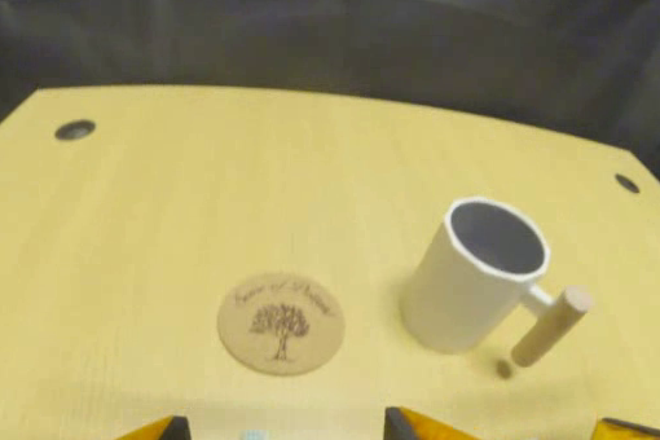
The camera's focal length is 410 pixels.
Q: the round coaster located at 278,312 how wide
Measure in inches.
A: 3.7
